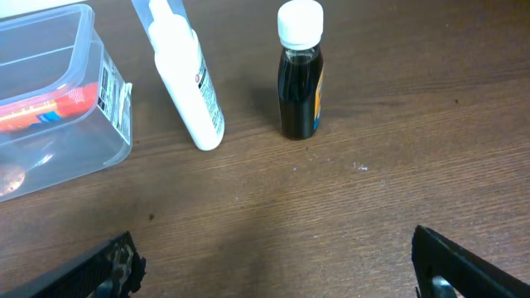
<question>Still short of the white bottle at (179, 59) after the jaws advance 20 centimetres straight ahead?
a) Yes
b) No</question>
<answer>b) No</answer>
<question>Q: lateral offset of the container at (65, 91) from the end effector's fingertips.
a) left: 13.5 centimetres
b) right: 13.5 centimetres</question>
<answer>a) left: 13.5 centimetres</answer>
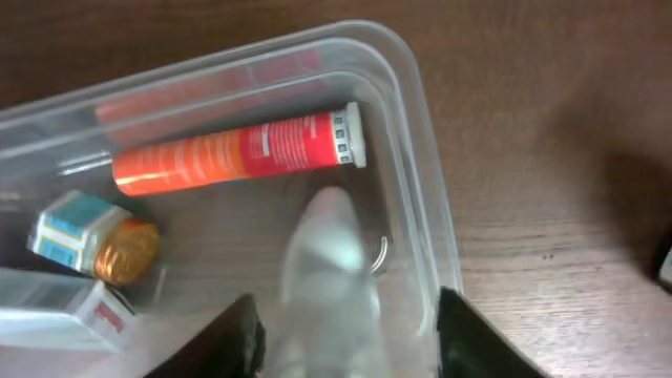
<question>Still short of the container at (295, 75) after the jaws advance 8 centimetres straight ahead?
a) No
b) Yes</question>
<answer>b) Yes</answer>
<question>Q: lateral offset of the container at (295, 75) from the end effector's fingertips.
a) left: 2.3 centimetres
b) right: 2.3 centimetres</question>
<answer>a) left: 2.3 centimetres</answer>
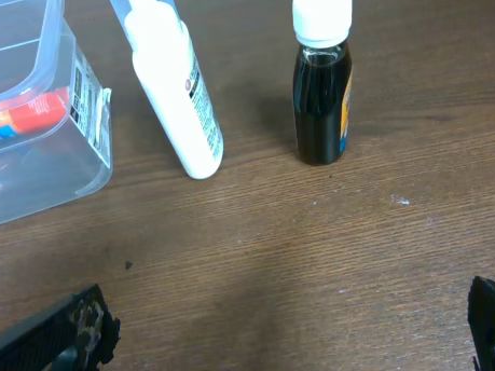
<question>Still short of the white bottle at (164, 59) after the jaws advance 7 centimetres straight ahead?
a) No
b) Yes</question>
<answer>b) Yes</answer>
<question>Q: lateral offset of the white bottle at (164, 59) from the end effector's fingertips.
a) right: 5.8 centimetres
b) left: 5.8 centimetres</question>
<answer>b) left: 5.8 centimetres</answer>
